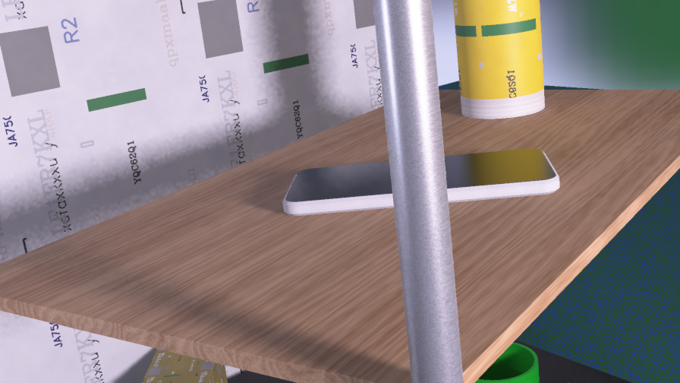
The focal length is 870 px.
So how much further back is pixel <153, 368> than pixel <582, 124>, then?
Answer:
About 28.3 cm.
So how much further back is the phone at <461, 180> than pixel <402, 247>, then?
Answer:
About 22.3 cm.
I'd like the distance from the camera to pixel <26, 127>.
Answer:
About 83.2 cm.
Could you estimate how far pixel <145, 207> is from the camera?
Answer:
About 53.4 cm.
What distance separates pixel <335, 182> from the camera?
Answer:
About 50.8 cm.
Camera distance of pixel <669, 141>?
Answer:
About 54.0 cm.
